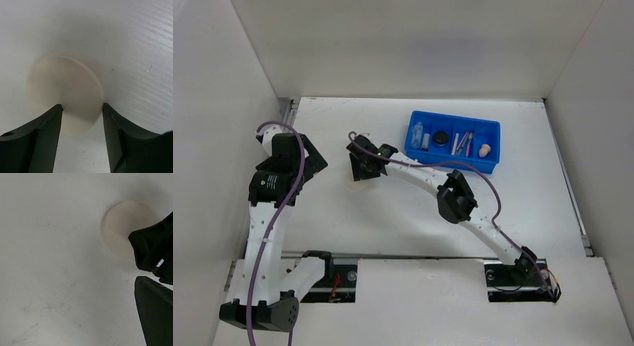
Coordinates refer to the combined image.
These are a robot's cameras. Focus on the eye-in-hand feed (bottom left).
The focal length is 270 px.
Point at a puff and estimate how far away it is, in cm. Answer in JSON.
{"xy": [124, 224], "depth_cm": 40.2}
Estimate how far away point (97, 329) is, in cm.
41.3
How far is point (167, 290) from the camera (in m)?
0.116
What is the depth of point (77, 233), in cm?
39.9
